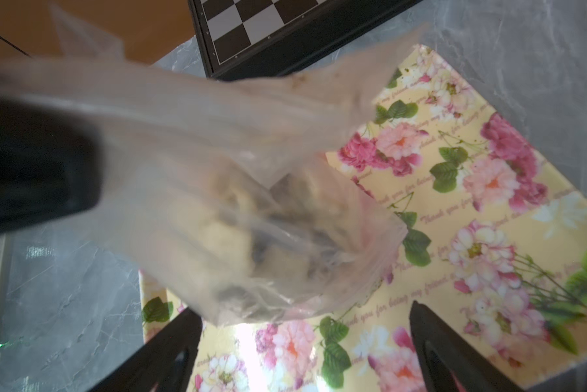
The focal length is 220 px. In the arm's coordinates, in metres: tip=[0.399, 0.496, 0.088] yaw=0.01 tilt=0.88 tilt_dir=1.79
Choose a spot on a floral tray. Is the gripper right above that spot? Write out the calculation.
Floral tray: at (512, 260)
Going straight down, the gripper lands at: (327, 306)
Offset right in the picture ≈ 0.113 m
Offset up in the picture ≈ 0.026 m
Picture right, in the arm's axes = (cos(yaw), sin(yaw)) = (cos(0.01), sin(0.01)) = (1.000, 0.010)
Picture up, in the arm's axes = (-sin(yaw), cos(yaw)) = (-0.010, 1.000)
Move = offset right × picture right + offset up × picture up = 0.113 × (1.000, 0.010) + 0.026 × (-0.010, 1.000) = (0.113, 0.027) m
Target = tip + move = (0.399, 0.496) + (0.113, 0.027) = (0.512, 0.523) m
Length of the move = √(0.113² + 0.027²) = 0.116 m
Lined up (within 0.02 m)? 0.116 ≥ 0.02, so no
